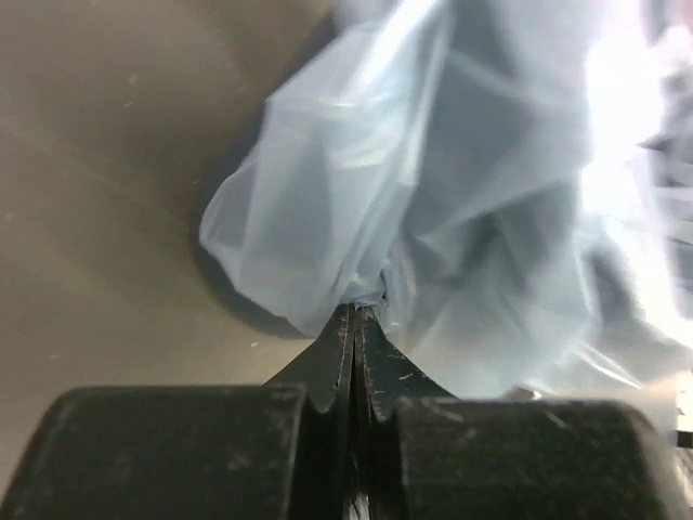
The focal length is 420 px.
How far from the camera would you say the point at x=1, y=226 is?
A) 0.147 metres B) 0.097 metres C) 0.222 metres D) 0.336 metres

C

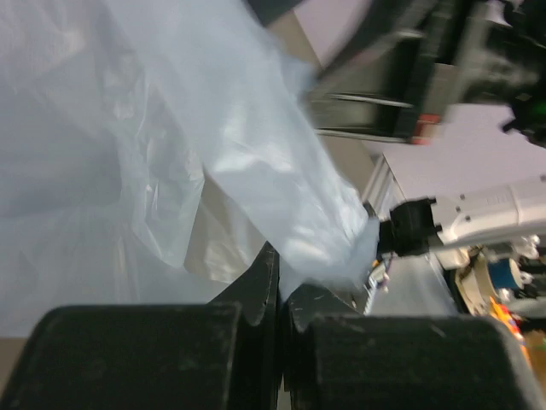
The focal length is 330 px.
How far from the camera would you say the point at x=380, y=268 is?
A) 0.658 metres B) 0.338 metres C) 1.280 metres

A

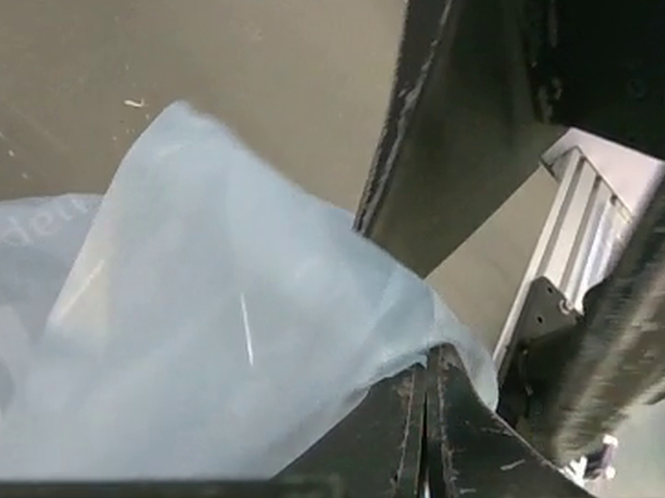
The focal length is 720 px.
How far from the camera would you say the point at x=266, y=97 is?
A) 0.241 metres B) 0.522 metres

B

